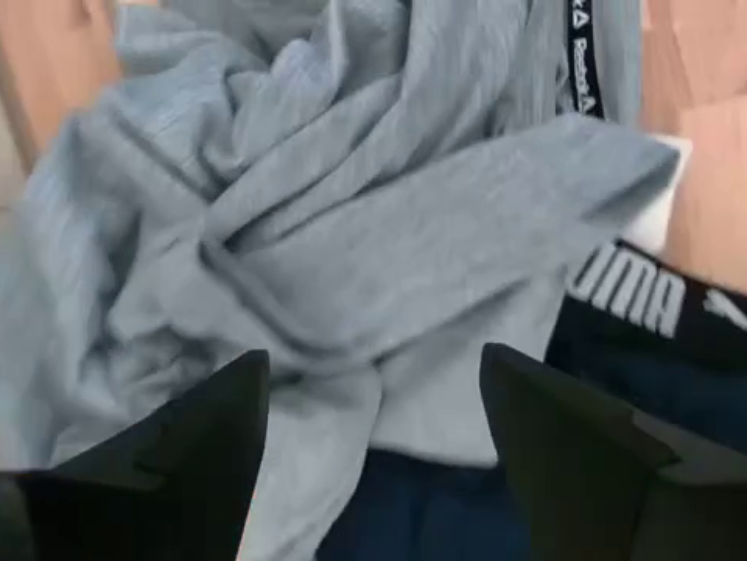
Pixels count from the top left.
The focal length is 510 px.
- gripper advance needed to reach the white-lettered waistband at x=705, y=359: 8 centimeters
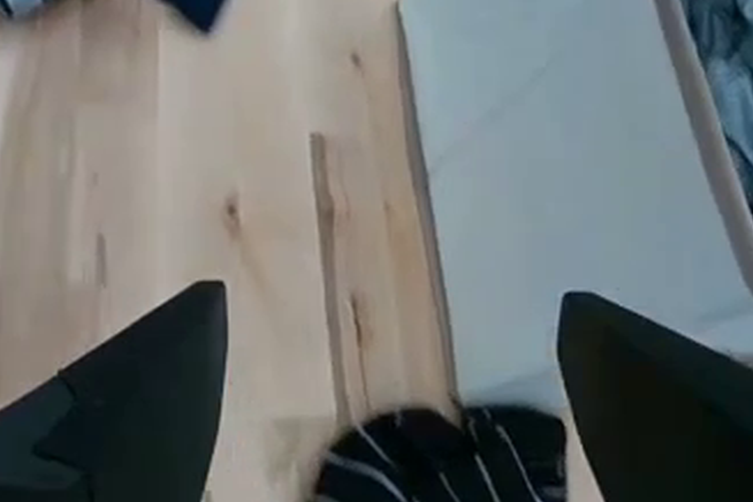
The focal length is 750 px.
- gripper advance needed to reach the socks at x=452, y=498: 20 centimeters
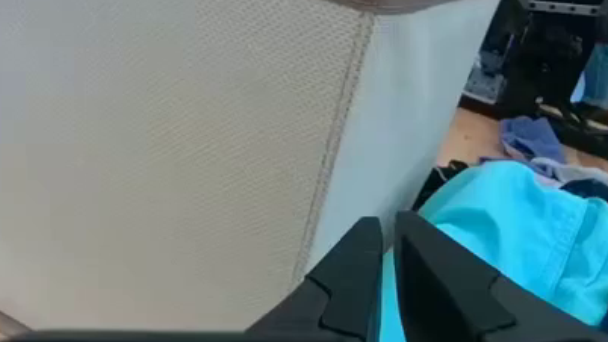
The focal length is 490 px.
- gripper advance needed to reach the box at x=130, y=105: 6 centimeters
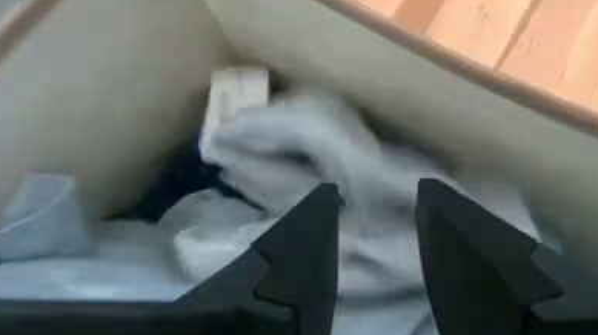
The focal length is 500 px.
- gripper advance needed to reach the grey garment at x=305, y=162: 12 centimeters
